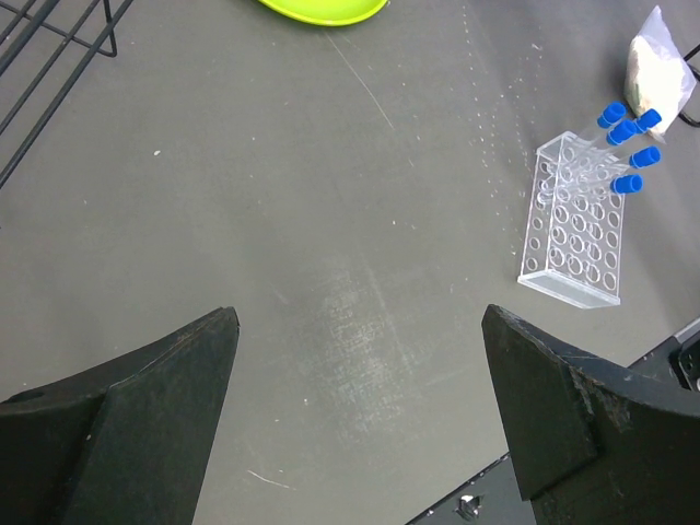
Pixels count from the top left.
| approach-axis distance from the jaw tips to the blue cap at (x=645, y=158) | 17.6 centimetres |
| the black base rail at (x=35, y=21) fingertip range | 26.7 centimetres |
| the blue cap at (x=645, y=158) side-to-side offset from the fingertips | 20.8 centimetres right |
